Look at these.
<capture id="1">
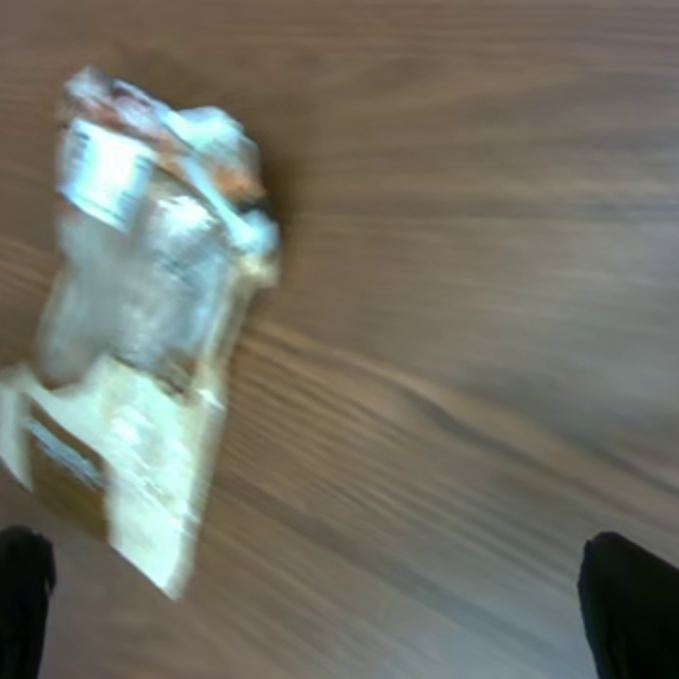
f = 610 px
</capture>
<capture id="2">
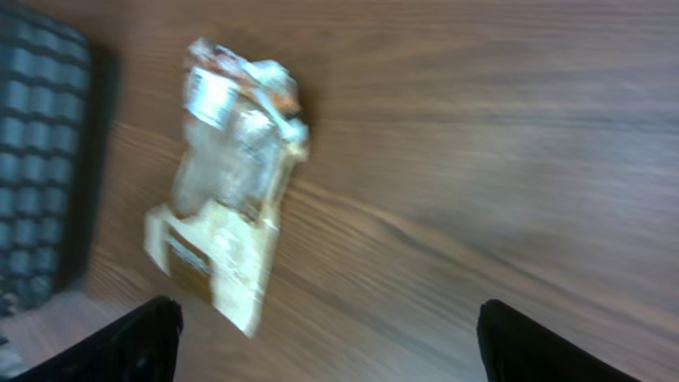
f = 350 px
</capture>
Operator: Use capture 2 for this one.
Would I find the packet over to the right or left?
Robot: left
